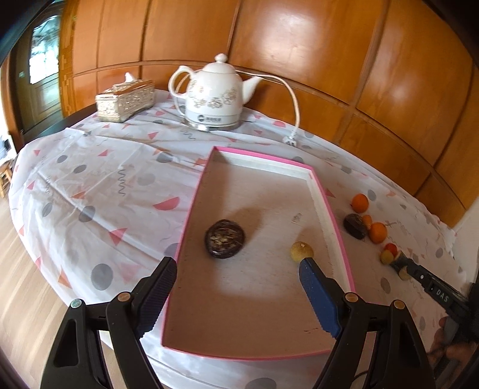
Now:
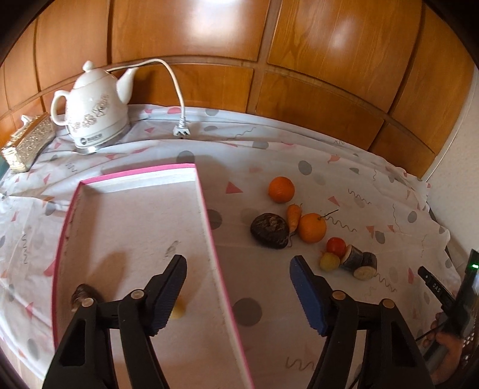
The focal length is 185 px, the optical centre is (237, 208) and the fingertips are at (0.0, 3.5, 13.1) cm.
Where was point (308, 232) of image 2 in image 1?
[376, 234]
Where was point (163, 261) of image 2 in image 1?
[292, 224]
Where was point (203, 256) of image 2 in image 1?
[318, 228]
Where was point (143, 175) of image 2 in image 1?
[271, 162]
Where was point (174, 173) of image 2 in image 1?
[295, 169]
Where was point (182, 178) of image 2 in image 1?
[299, 175]
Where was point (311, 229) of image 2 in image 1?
[378, 233]
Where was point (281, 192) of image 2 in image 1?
[361, 204]
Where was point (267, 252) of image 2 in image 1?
[353, 239]
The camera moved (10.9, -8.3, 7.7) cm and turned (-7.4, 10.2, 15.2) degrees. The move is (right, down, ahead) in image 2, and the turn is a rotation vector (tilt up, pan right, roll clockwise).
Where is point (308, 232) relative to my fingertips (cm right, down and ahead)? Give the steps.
Same point in image 1: (376, 234)
Lens distortion: too large to triangulate
Depth by eye ≈ 22.4 cm
Right of the camera ≈ 9.0 cm
Down from the camera ≈ 3.0 cm
Offset = (right, down, depth) − fingertips = (9.0, 3.0, 22.4) − (0.0, 3.5, 13.1) = (9.0, -0.5, 9.3) cm
Would closing now pinch that exact spot? no
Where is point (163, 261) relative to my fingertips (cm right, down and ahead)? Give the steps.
Same point in image 1: (292, 224)
Lens distortion: too large to triangulate
Depth by eye ≈ 18.1 cm
Right of the camera ≈ -8.1 cm
Down from the camera ≈ 5.7 cm
Offset = (right, down, depth) − fingertips = (-8.1, 5.7, 18.1) − (0.0, 3.5, 13.1) = (-8.1, 2.2, 5.0) cm
Would closing now pinch that exact spot? no
